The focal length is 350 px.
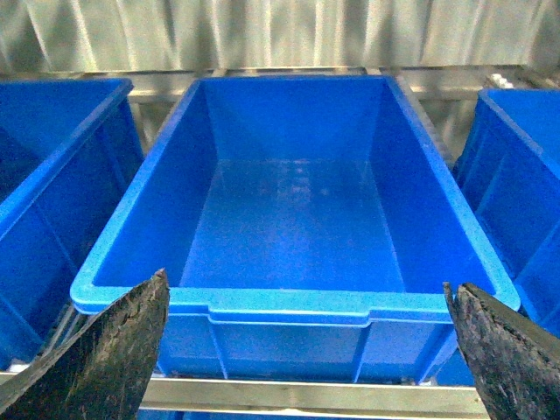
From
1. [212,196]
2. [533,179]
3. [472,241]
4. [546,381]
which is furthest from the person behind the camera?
[212,196]

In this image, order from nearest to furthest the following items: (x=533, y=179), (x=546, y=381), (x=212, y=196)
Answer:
(x=546, y=381)
(x=533, y=179)
(x=212, y=196)

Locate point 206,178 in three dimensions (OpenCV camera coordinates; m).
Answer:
(-0.137, -0.066, 0.645)

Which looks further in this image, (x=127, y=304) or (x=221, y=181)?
(x=221, y=181)

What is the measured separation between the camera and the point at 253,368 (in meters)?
0.358

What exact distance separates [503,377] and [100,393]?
0.288 ft

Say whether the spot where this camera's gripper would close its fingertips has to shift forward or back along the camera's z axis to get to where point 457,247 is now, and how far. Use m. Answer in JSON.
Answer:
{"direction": "forward", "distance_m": 0.230}

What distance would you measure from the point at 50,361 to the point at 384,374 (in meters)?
0.359

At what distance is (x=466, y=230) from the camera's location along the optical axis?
0.316 meters

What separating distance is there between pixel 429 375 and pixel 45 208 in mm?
464

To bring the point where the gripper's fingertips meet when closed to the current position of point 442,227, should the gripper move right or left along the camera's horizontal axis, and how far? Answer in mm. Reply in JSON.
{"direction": "right", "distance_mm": 163}

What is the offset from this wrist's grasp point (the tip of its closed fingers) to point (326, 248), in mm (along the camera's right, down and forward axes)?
(65, 30, 446)

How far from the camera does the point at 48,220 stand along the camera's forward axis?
1.346ft

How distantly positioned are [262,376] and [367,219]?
0.326m

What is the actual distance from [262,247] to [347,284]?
0.477ft

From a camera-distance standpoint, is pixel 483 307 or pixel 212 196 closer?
pixel 483 307

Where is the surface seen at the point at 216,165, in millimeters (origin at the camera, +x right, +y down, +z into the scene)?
(-133, -101, 727)

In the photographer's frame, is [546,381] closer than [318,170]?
Yes

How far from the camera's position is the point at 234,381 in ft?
1.187

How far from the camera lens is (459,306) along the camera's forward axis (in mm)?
95

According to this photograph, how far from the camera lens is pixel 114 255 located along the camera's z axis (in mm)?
318

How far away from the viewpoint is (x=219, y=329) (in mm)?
295

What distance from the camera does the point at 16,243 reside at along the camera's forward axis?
1.183 ft

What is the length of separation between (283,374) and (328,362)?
56 millimetres

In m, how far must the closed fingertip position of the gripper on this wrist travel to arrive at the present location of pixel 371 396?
0.319

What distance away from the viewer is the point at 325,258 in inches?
20.90

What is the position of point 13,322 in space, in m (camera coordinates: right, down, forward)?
(-0.282, 0.114, 0.365)
